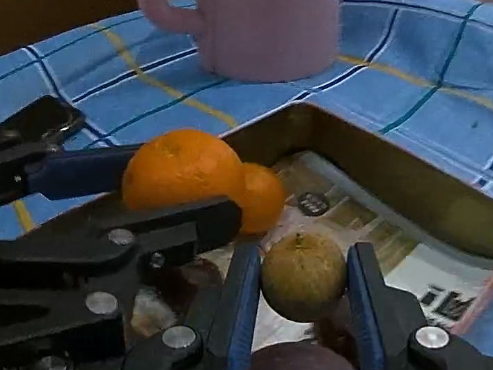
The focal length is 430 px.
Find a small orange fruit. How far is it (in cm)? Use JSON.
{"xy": [180, 166], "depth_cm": 14.3}
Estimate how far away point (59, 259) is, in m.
0.088
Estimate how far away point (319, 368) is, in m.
0.115
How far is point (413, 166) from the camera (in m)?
0.209
